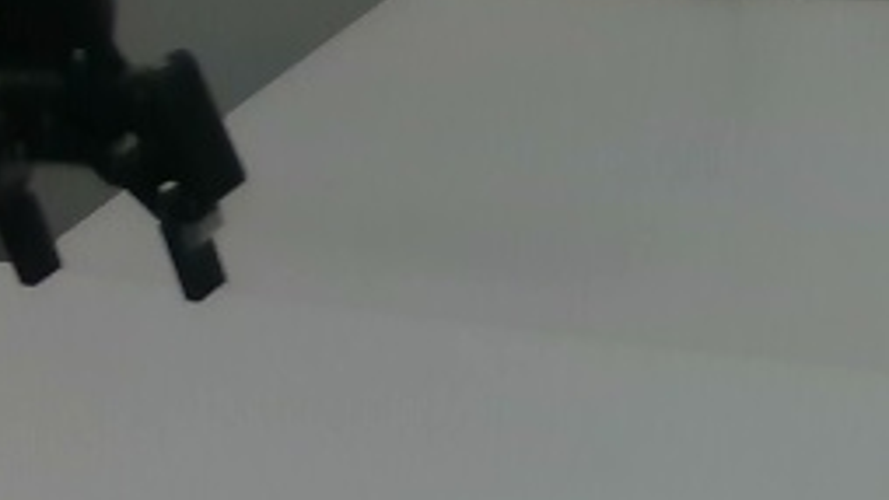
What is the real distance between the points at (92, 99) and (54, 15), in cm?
3.7
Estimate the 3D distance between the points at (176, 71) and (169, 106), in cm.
1.5
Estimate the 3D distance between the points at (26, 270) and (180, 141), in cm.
13.2
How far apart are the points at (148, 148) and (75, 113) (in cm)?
3.1
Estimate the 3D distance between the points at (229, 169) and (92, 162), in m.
0.054
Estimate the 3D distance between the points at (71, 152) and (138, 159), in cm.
2.6
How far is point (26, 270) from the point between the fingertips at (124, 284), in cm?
4.6
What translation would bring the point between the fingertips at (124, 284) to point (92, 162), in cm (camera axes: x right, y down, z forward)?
0.3, -4.4, -6.1
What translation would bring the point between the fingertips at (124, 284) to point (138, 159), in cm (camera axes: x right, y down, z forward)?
2.1, -4.6, -5.7
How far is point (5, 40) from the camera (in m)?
0.810
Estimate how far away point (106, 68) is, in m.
0.837
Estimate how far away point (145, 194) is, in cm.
85.2
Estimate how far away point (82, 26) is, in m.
0.823
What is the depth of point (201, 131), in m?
0.838
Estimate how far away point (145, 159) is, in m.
0.854
